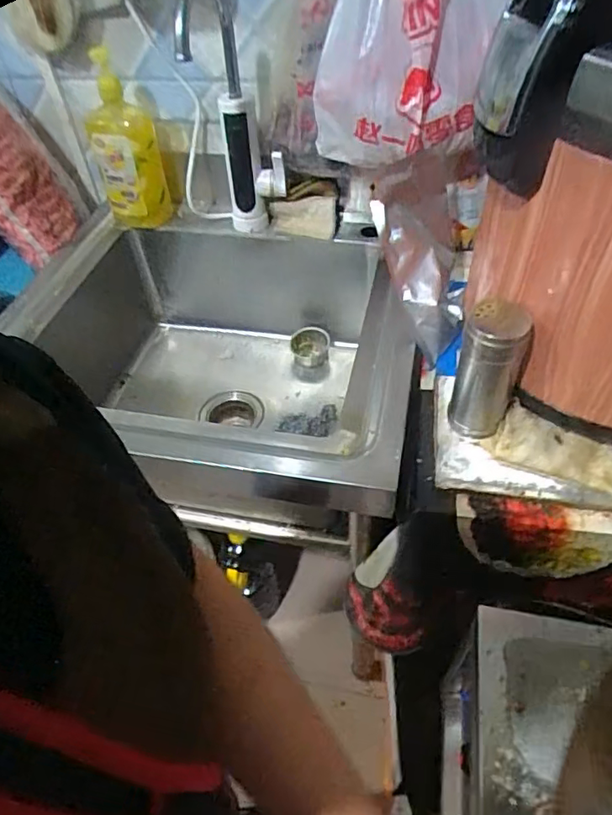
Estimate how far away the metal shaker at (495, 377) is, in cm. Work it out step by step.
Endpoints: (505, 300), (477, 439)
Physical span ≈ 16.0 cm
Span in the image = √((505 − 477)² + (439 − 300)²) = 142 px
Focal length ≈ 550 px
Depth = focal length × physical span / span in the image = 550 × 16.0 / 142 = 62.0 cm
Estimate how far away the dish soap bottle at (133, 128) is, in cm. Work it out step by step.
Endpoints: (94, 47), (151, 229)
Physical span ≈ 28.2 cm
Span in the image = √((151 − 94)² + (229 − 47)²) = 191 px
Depth = focal length × physical span / span in the image = 550 × 28.2 / 191 = 81.2 cm
